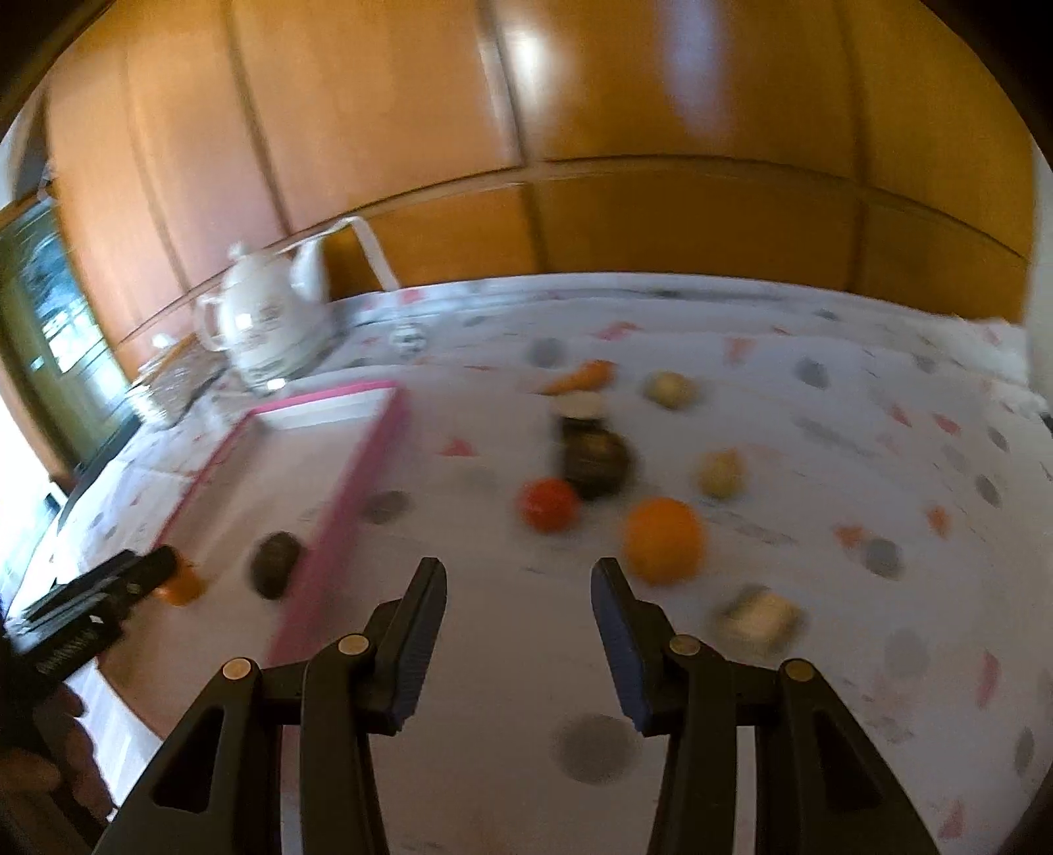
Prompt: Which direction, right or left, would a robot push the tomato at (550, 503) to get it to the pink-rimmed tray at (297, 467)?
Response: left

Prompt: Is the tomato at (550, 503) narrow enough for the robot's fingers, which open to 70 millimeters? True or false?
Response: true

